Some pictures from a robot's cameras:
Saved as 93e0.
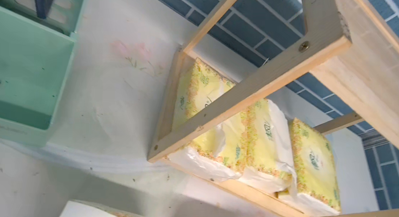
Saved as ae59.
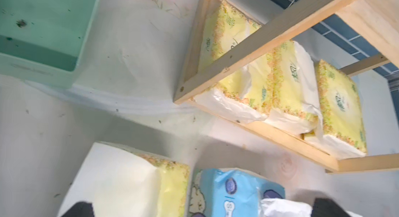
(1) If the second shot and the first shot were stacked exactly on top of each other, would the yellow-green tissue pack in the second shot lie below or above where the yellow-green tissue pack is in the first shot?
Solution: above
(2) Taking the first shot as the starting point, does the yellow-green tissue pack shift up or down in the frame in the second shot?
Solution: up
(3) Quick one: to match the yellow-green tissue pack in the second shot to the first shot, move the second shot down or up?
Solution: down
